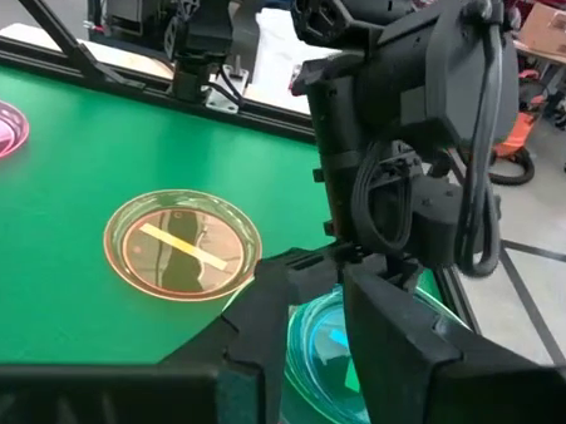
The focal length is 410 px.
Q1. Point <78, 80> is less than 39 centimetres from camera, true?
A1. no

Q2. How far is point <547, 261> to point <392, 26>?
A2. About 236.3 centimetres.

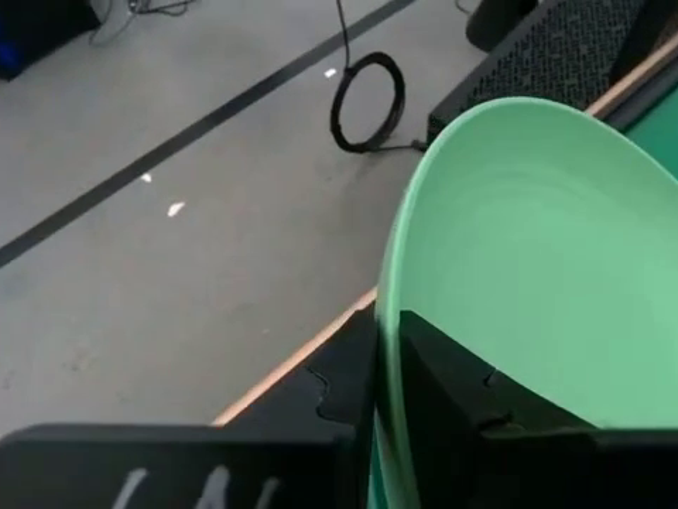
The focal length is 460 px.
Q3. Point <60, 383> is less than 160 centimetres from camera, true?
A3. yes

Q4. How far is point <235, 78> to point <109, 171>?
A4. About 55.8 centimetres.

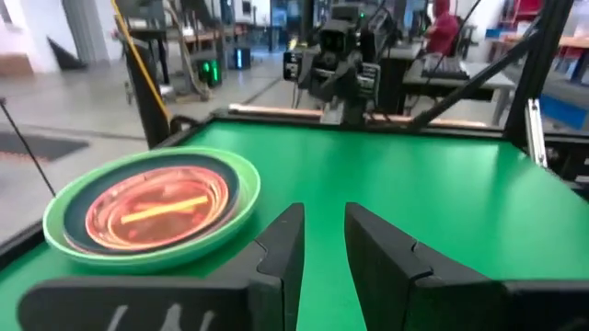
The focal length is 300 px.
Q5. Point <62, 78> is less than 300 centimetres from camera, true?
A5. no

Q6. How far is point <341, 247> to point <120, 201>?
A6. About 28.2 centimetres.

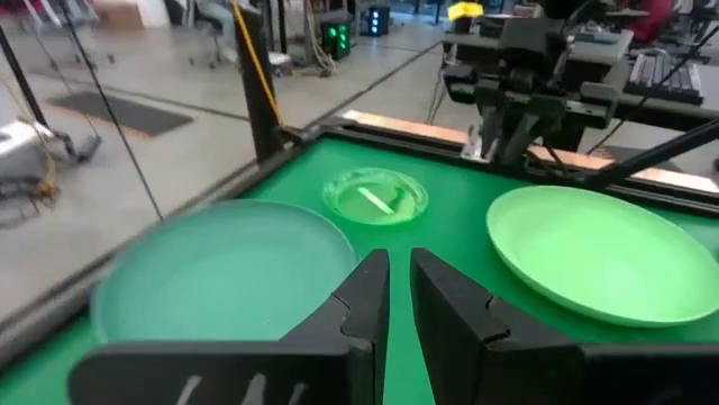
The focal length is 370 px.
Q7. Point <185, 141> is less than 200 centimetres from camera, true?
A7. no

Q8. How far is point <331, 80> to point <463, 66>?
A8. About 391.7 centimetres.

